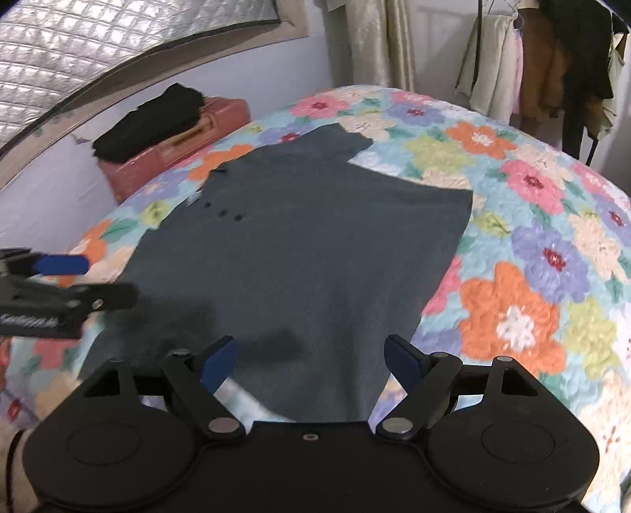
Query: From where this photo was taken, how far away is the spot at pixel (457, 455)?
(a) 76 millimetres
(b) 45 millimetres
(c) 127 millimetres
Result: b
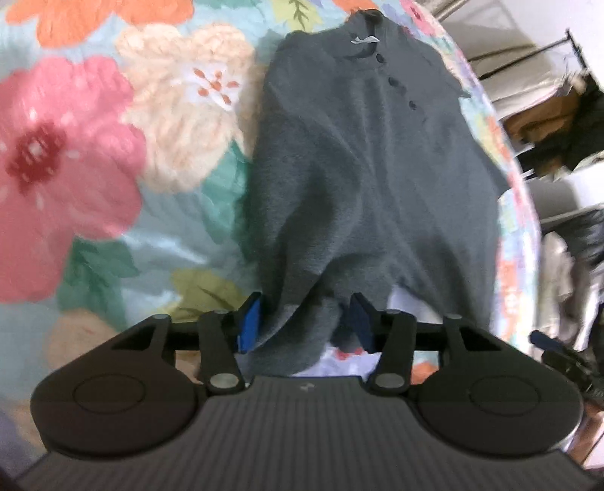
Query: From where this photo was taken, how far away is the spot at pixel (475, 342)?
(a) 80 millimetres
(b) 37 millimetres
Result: a
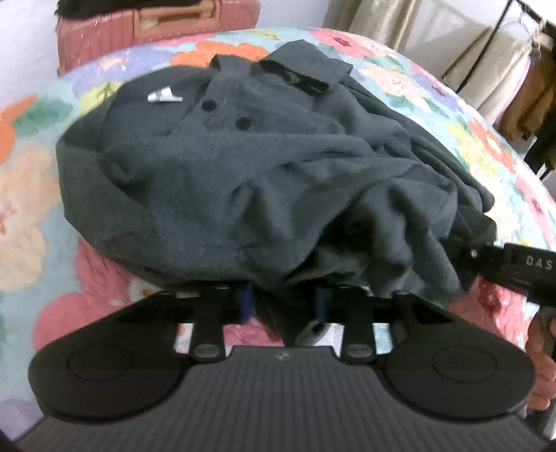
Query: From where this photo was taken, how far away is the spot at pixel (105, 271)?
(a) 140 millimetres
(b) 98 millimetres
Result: a
